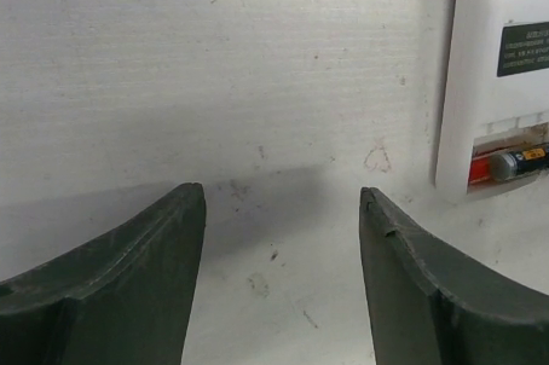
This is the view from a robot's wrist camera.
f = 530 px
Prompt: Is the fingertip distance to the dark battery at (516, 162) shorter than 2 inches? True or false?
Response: False

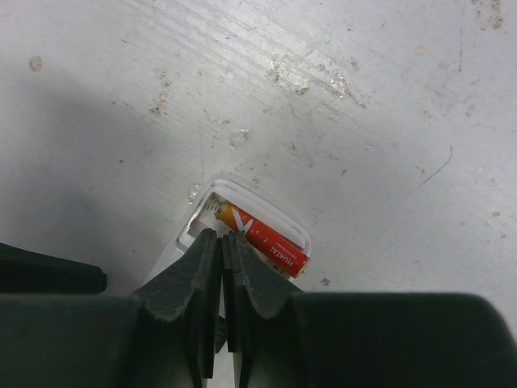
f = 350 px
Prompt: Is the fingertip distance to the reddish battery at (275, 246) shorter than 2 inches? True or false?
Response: True

